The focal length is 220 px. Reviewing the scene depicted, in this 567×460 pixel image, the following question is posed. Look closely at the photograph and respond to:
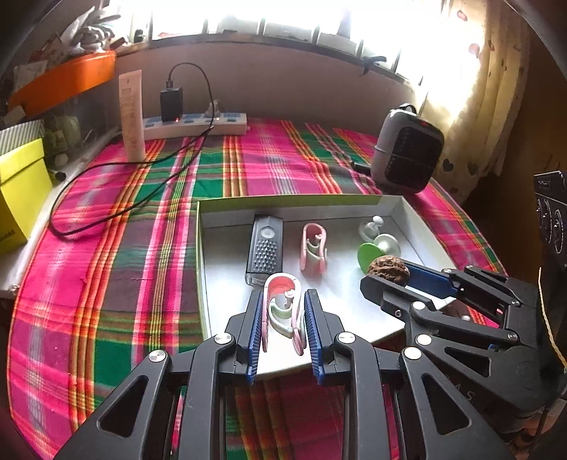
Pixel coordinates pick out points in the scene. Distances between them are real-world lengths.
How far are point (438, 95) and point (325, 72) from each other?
0.402m

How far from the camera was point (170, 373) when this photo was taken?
0.060 metres

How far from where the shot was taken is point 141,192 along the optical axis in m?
0.224

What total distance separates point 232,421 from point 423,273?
0.165 meters

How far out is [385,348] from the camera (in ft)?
0.492

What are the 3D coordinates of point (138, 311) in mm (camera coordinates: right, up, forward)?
(-113, -55, 137)

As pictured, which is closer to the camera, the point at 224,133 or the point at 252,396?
the point at 252,396

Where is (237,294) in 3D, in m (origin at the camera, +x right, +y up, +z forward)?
(-0.035, -0.041, 0.162)

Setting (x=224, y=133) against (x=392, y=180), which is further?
(x=224, y=133)

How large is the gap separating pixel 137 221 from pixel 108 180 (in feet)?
0.393

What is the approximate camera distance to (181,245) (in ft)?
0.610

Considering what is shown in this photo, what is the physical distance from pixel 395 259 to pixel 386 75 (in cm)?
64.3

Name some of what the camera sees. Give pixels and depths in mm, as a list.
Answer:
- pink clip (284, 294): 124 mm
- tall pale tube (132, 117): 217 mm
- white power strip (198, 124): 335 mm
- pink-and-green plaid cloth (142, 212): 203 mm
- black charger (171, 103): 310 mm
- shallow white box lid (390, 209): 257 mm

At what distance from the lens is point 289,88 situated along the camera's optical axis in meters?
0.454

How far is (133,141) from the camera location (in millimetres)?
241

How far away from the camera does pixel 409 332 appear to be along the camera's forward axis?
90 mm

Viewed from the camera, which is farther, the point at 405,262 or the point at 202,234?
the point at 202,234

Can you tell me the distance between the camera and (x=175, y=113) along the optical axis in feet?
1.083
